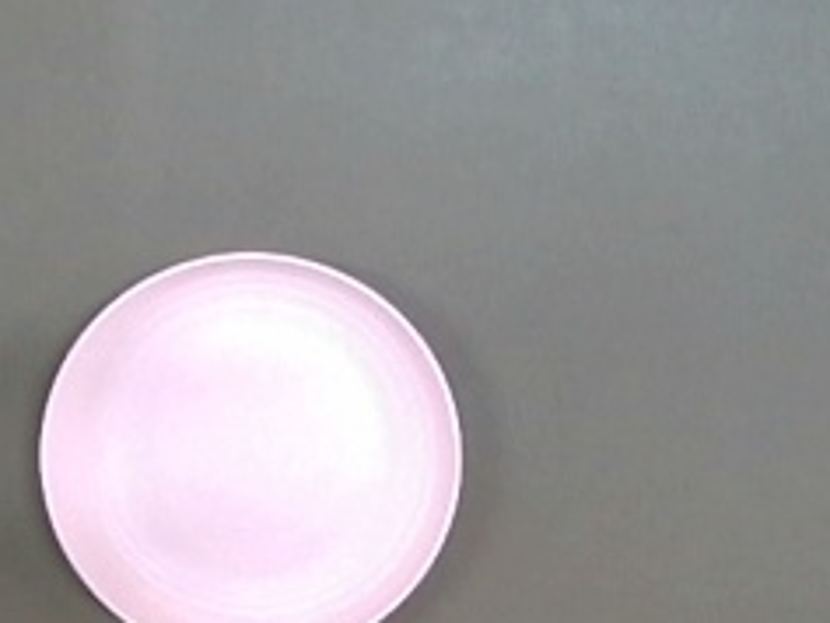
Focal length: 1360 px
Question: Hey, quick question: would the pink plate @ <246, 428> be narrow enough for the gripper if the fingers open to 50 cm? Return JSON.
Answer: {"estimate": true}

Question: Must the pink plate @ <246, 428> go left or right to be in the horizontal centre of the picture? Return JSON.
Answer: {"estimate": "right"}

